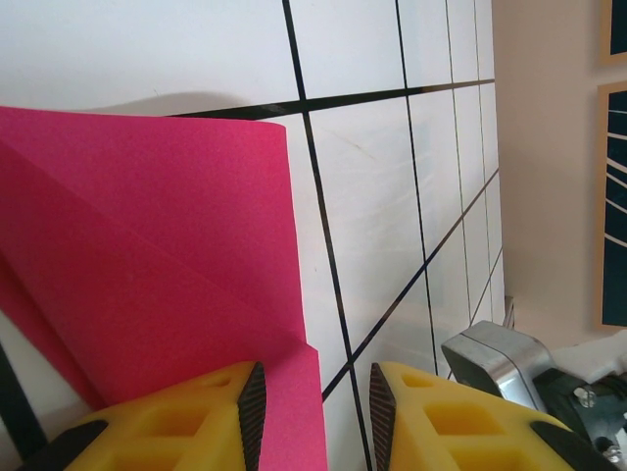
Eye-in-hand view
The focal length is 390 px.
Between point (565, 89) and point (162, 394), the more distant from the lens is point (565, 89).
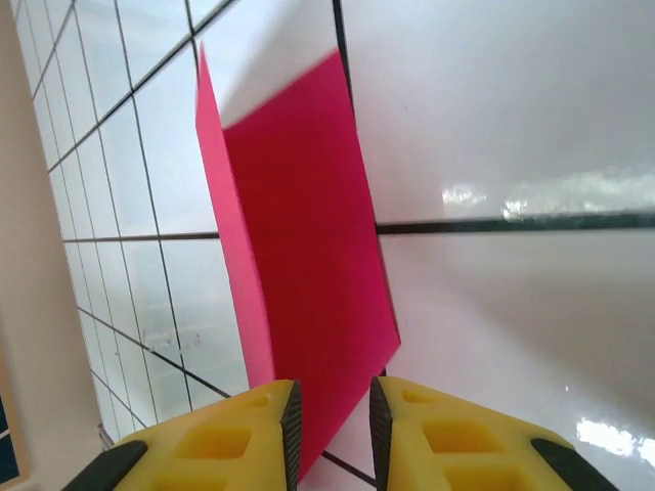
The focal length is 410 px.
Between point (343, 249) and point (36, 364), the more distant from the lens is point (36, 364).
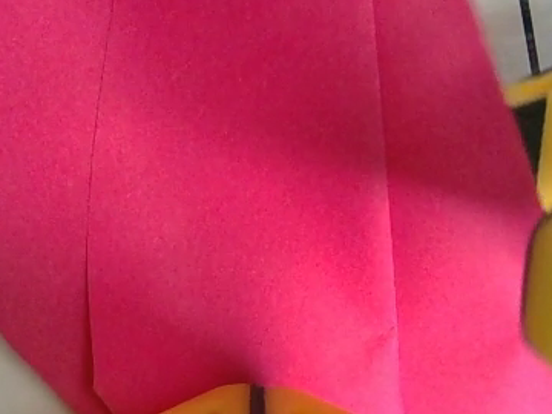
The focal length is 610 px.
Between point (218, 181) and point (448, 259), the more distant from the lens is point (448, 259).
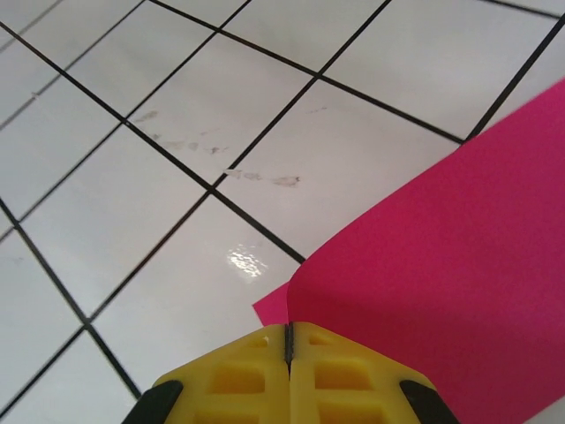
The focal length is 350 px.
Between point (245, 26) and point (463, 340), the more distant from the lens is point (245, 26).
